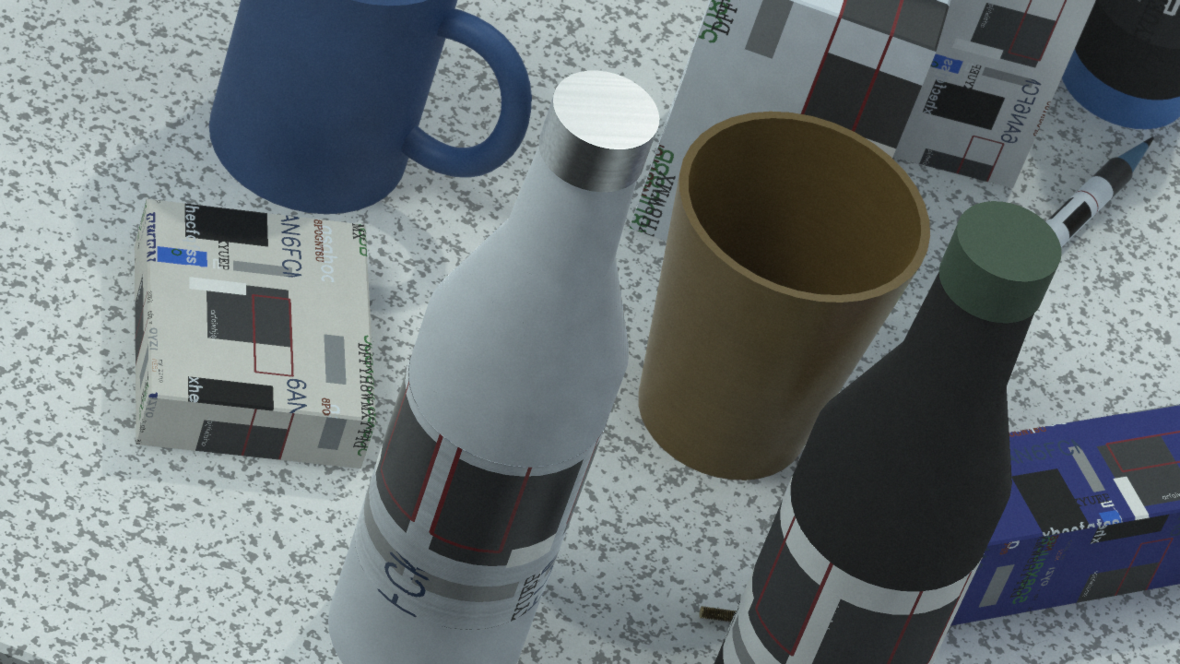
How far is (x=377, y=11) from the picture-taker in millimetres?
1552

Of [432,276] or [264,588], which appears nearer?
[264,588]

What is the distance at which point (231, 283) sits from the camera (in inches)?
61.20

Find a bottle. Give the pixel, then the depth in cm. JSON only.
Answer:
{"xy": [903, 469], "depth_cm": 138.5}

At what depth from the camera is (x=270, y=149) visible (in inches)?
63.06

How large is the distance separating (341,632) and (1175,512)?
0.899 ft

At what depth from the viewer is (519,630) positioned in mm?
1477

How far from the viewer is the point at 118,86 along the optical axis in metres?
1.64

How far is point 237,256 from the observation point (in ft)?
5.13

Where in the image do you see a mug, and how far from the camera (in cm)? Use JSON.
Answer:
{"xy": [350, 99], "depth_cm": 158.0}

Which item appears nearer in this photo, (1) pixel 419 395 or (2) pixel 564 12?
(1) pixel 419 395

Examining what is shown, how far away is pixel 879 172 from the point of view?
5.110 ft

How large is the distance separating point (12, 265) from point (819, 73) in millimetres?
266

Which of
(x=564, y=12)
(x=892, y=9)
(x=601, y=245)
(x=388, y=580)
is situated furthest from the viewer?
(x=564, y=12)

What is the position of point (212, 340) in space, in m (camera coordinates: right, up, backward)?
(-0.118, -0.003, -1.536)

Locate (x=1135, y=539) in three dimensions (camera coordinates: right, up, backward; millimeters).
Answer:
(174, -66, -1566)

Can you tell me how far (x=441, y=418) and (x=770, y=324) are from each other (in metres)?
0.15

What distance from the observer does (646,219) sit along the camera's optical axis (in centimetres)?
164.3

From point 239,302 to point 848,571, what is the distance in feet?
0.80
